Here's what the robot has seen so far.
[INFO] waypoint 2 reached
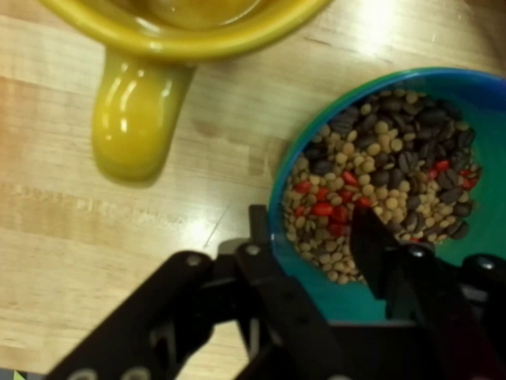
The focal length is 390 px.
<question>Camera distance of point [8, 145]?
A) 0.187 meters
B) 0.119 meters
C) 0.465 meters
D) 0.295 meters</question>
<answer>A</answer>
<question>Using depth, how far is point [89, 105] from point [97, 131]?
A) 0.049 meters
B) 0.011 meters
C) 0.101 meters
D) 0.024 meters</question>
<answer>C</answer>
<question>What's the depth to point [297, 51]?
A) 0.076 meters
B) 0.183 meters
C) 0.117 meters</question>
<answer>B</answer>
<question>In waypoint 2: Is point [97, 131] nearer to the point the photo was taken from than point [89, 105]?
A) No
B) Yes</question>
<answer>B</answer>
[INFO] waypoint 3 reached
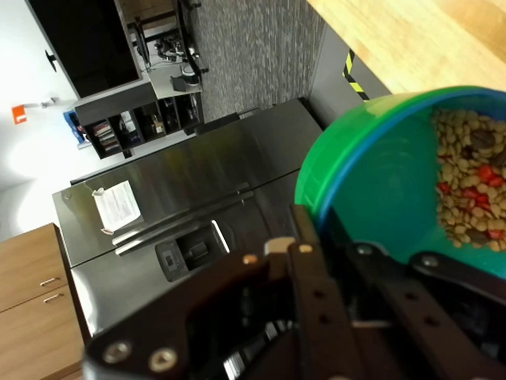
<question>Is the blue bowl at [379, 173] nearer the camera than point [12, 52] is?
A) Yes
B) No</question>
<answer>A</answer>
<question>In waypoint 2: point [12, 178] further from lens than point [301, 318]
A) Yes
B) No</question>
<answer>A</answer>
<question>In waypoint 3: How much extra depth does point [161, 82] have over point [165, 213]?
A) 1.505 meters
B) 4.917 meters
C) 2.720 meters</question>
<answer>C</answer>
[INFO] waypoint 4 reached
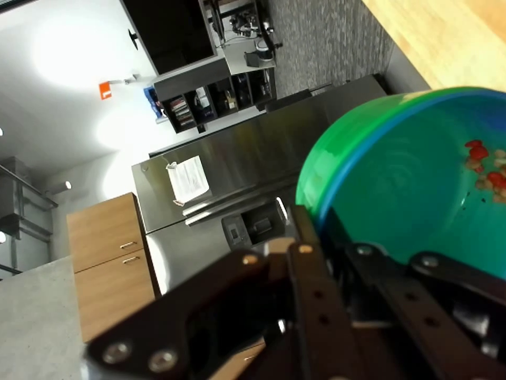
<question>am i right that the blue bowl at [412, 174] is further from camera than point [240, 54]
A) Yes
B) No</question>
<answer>B</answer>
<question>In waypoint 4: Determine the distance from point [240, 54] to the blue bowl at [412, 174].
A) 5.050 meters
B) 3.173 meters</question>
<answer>A</answer>
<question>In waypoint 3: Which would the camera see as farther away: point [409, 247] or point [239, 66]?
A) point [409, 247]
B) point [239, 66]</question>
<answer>B</answer>
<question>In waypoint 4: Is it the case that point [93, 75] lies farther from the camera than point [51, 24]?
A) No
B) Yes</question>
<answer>B</answer>
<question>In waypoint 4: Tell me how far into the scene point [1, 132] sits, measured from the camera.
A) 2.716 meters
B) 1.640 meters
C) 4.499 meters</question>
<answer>C</answer>
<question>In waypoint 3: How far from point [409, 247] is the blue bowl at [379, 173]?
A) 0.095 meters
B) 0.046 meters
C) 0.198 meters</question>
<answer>B</answer>
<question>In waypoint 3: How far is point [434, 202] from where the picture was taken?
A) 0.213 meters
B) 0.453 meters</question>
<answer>A</answer>
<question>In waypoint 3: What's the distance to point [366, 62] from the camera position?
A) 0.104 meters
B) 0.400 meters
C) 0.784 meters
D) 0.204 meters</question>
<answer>B</answer>
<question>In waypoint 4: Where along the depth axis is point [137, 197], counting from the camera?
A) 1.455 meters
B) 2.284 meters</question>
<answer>B</answer>
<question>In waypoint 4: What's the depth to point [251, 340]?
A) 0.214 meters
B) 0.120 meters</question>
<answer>B</answer>
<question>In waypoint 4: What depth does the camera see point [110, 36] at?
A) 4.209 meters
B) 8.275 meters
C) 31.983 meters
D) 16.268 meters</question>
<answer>A</answer>
